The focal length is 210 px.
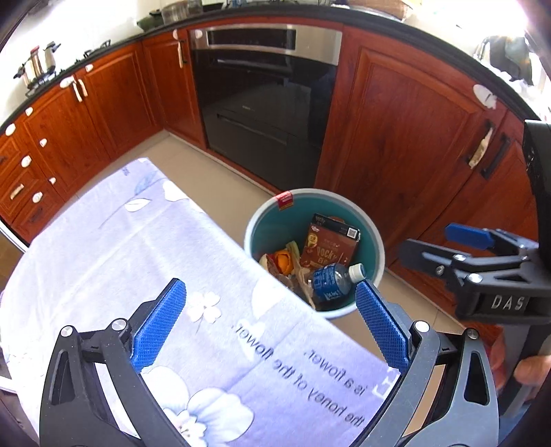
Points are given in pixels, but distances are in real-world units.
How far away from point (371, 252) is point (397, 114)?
294mm

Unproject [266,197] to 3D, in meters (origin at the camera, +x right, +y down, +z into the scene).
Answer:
(-0.016, -0.116, 0.931)

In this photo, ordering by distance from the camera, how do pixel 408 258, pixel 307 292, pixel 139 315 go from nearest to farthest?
pixel 139 315 → pixel 408 258 → pixel 307 292

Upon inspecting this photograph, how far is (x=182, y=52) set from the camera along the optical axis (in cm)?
56.6

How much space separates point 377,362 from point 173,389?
222mm

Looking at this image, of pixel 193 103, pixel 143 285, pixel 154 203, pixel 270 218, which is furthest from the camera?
pixel 193 103

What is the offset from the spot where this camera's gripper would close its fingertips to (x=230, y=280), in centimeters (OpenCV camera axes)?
(-4.4, 2.9, 10.2)

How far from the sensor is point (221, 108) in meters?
0.710

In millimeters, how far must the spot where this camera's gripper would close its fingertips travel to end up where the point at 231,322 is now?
109

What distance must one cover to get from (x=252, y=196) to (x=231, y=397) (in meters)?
0.834

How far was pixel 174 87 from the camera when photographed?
788 mm

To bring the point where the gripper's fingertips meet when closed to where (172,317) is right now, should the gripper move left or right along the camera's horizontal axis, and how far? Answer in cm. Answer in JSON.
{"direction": "left", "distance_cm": 4.9}

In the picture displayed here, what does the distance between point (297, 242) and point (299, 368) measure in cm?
32.8

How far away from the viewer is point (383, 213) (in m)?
0.542

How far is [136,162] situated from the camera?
14.16 inches

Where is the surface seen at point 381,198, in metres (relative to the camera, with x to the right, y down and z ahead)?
(0.304, -0.070, 0.518)

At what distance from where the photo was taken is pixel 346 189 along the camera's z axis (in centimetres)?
58.9

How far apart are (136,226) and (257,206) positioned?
2.154 feet

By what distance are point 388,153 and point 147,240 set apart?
513 millimetres

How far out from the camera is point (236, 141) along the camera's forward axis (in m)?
0.808

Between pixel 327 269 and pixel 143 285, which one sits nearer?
pixel 143 285

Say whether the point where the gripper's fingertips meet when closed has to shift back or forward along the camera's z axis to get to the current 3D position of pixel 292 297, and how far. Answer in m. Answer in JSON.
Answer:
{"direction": "forward", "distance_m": 0.092}

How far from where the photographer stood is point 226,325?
202 mm

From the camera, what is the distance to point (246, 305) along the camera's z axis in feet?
0.710

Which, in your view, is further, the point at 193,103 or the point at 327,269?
the point at 193,103

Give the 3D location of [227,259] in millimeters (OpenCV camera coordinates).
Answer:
(-51, 42, 247)

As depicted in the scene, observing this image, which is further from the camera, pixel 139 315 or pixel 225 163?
pixel 225 163
